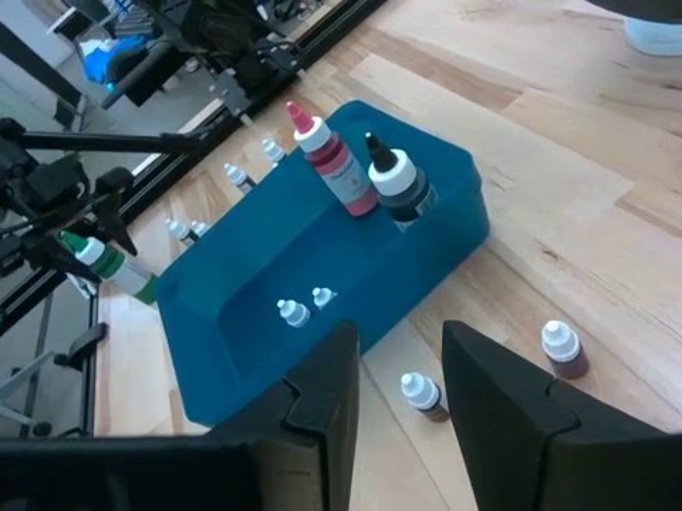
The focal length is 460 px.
Depth estimate for the point at (306,284), please. Use inches.
=> 16.4 inches.
Depth estimate for the point at (681,437), please. Use inches.
=> 1.5 inches.
Depth estimate for the point at (209,418), please. Use inches.
=> 11.7 inches.
Depth estimate for the point at (517,155), please. Use inches.
=> 14.5 inches.
Depth estimate for the point at (216,310), please. Use inches.
=> 18.2 inches.
